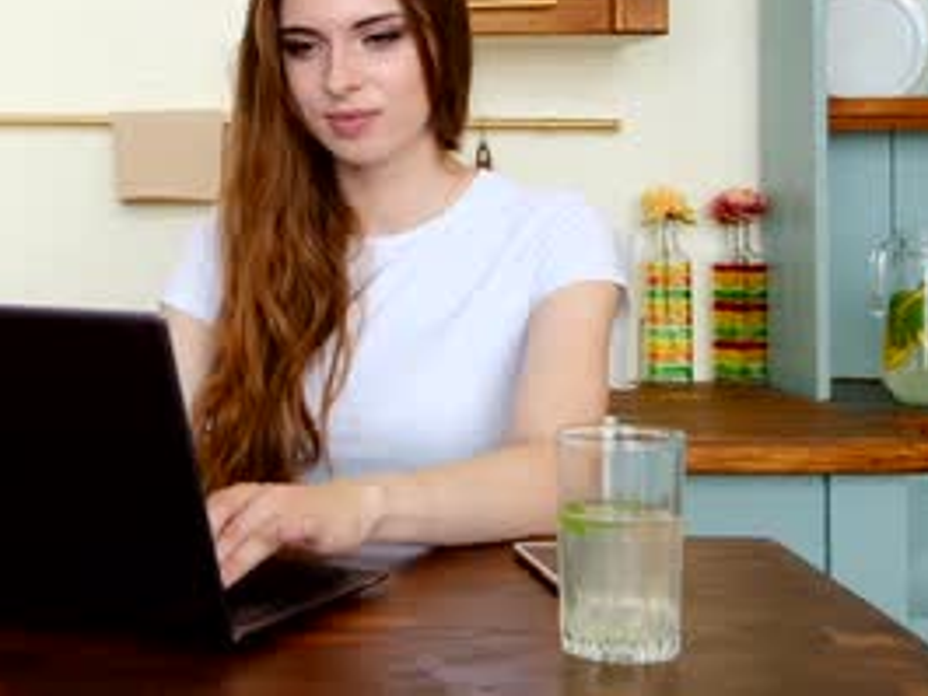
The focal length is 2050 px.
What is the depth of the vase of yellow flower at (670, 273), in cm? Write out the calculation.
Edge pixels: (667, 187), (666, 384)
Actual size ≈ 29.8 cm
Apparent size = √((667 - 666)² + (384 - 187)²) = 197 px
Depth = focal length × actual size / apparent size = 2050 × 29.8 / 197 = 310.1 cm
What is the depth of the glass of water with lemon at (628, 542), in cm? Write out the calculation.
Edge pixels: (620, 420), (616, 665)
Actual size ≈ 14.6 cm
Apparent size = √((620 - 616)² + (665 - 420)²) = 245 px
Depth = focal length × actual size / apparent size = 2050 × 14.6 / 245 = 122.2 cm
